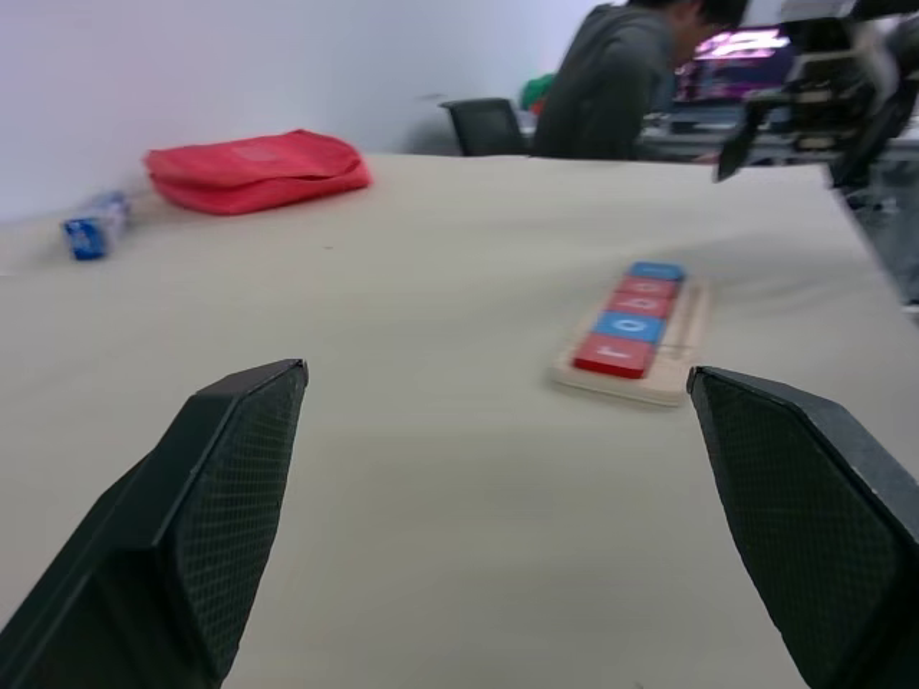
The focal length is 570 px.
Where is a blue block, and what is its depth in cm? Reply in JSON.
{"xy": [626, 326], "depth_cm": 29.9}
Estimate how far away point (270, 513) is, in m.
0.082
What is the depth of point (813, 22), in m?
0.331
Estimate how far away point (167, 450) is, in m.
0.065
